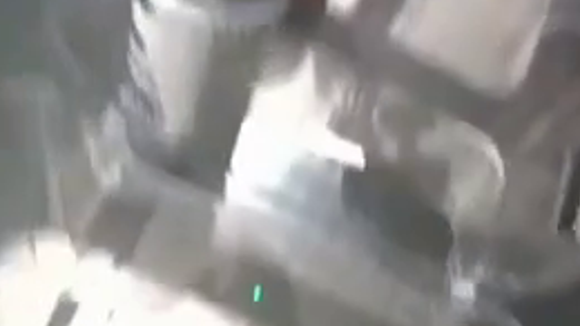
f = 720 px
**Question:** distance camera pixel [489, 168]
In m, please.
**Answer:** approximately 0.458 metres

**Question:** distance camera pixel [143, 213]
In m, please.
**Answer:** approximately 0.386 metres

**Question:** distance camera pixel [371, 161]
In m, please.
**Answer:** approximately 0.438 metres

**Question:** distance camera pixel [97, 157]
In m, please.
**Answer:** approximately 0.397 metres

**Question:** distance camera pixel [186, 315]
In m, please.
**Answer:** approximately 0.364 metres

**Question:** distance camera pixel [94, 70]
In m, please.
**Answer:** approximately 0.423 metres

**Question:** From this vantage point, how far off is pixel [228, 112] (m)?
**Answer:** approximately 0.327 metres

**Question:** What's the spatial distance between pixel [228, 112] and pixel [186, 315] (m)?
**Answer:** approximately 0.108 metres

